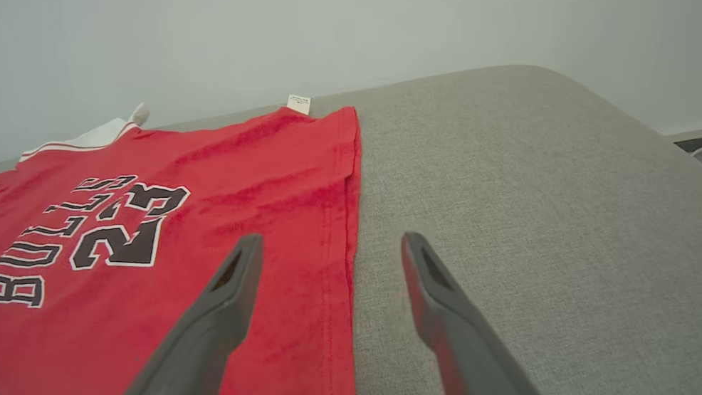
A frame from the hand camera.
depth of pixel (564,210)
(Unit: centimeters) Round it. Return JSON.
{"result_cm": 26}

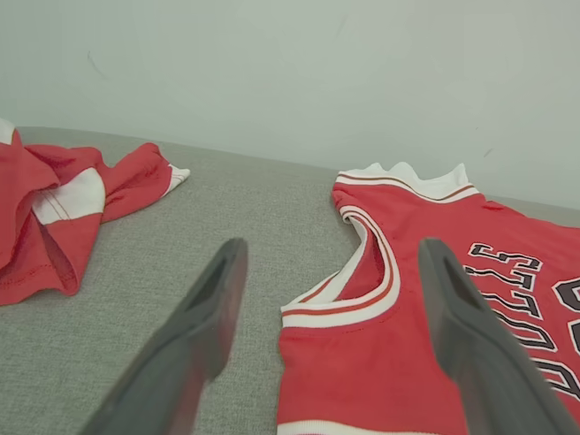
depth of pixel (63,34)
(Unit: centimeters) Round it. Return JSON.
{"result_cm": 56}

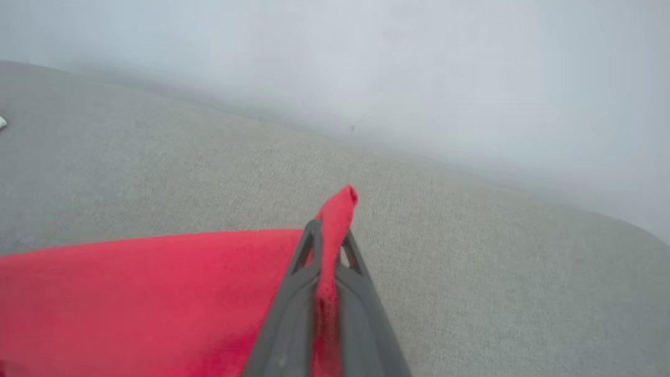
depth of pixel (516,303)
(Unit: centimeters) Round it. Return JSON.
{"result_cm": 27}

